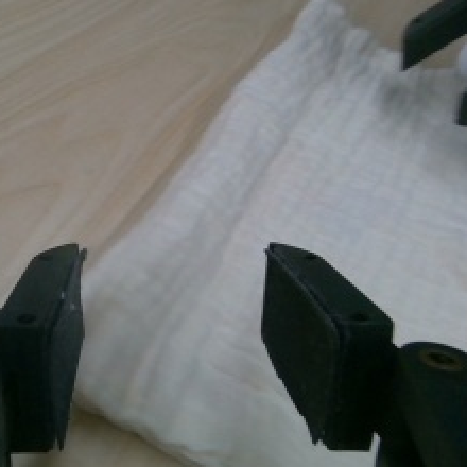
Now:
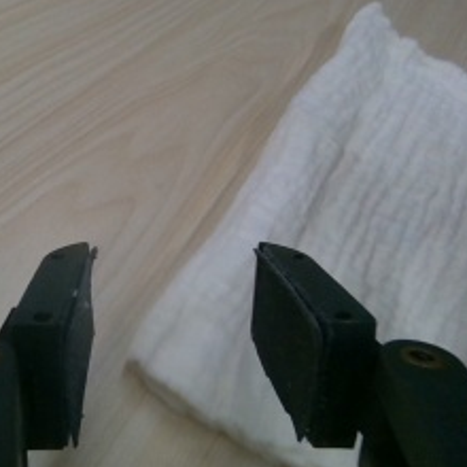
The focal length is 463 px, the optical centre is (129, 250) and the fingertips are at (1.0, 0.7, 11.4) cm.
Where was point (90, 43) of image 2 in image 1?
[26, 22]
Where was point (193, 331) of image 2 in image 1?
[104, 325]
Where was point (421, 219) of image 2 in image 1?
[364, 209]
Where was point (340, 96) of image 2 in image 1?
[287, 82]
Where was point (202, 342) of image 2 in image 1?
[112, 339]
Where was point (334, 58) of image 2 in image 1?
[283, 44]
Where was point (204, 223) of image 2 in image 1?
[131, 210]
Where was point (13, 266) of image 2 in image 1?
out of view
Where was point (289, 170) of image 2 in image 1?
[225, 155]
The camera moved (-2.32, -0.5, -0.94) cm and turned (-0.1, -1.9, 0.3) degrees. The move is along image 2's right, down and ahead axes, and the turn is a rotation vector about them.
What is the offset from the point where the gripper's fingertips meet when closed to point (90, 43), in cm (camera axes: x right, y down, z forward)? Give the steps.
Match in image 1: (26, 22)
Lens distortion: small
Corrected for the turn = (26, 22) rotated by (0.1, 1.9, -0.3) degrees = (41, 23)
Parallax in x = 41 - 90 = -49 px
Pixels from centre = 41 - 129 = -88 px
Depth = (focal length · move right - pixels from centre · move ahead) / parallax = (463 · (-2.32) - (-88) · (-0.94)) / (-49) = (-1074.16 - 82.72) / (-49) = -1156.88 / (-49) = 23.6 cm
Right of the camera = (x - centre x) · depth / focal length = (90 - 129) · 23.6 / 463 = -2.0 cm
Down from the camera = (y - centre y) · depth / focal length = (43 - 250) · 23.6 / 463 = -10.6 cm
From the fingertips = (right, down, depth) - fingertips = (-2.0, -10.6, 23.6) - (1.0, 0.7, 11.4) = (-3.0, -11.3, 12.2) cm
Would the fingertips close on that exact spot? no
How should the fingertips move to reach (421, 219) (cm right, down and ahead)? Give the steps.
Match in image 1: (364, 209)
Lens distortion: small
Corrected for the turn = (364, 209) rotated by (0.1, 1.9, -0.3) degrees = (383, 206)
Parallax in x = 383 - 421 = -38 px
Pixels from centre = 383 - 129 = 254 px
Depth = (focal length · move right - pixels from centre · move ahead) / parallax = (463 · (-2.32) - 254 · (-0.94)) / (-38) = (-1074.16 - (-238.76)) / (-38) = -835.4 / (-38) = 22.0 cm
Right of the camera = (x - centre x) · depth / focal length = (421 - 129) · 22.0 / 463 = 13.9 cm
Down from the camera = (y - centre y) · depth / focal length = (219 - 250) · 22.0 / 463 = -1.5 cm
From the fingertips = (right, down, depth) - fingertips = (13.9, -1.5, 22.0) - (1.0, 0.7, 11.4) = (12.9, -2.2, 10.6) cm
Would the fingertips close on that exact spot? no
